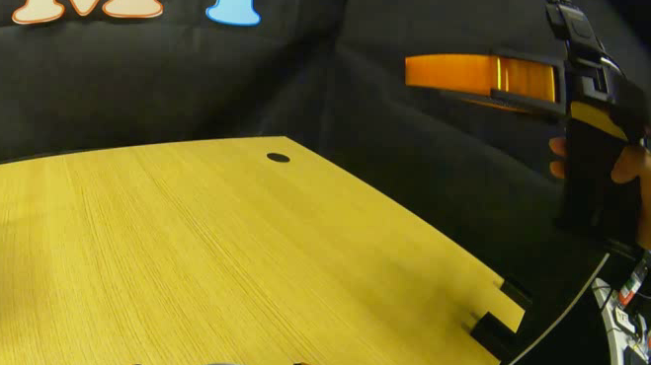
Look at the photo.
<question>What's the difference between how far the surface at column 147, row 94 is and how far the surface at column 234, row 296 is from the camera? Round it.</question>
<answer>36cm</answer>
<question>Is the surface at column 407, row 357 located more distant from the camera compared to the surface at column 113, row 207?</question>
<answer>nope</answer>
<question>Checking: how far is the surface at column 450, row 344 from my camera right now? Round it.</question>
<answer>29cm</answer>
